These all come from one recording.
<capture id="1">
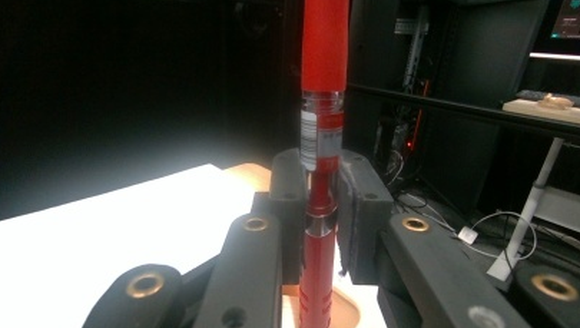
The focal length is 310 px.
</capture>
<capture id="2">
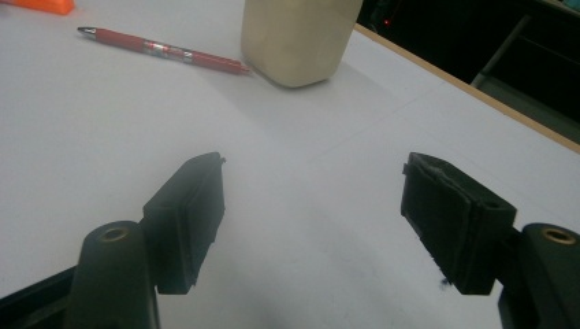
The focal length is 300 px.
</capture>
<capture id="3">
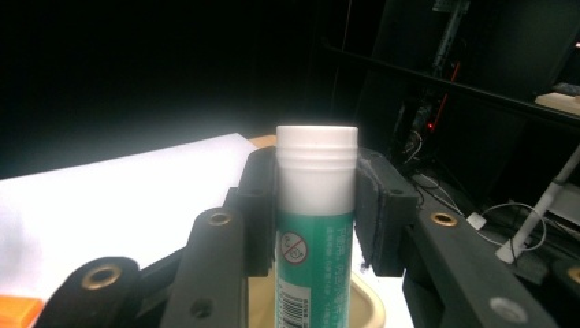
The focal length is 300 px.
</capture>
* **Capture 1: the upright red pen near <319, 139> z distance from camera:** 9 cm.
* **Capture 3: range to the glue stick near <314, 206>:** 9 cm.
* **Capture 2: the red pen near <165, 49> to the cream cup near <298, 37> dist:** 12 cm.
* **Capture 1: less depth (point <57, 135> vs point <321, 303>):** Point <321, 303>.
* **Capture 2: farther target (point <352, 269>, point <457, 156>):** Point <457, 156>.
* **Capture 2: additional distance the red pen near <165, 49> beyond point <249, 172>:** 7 cm.
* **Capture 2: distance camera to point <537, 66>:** 128 cm.
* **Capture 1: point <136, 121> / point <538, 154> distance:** 151 cm.
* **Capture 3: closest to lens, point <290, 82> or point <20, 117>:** Point <20, 117>.
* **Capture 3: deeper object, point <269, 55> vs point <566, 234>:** Point <566, 234>.
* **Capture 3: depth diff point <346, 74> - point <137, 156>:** 86 cm.
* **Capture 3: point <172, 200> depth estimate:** 40 cm.
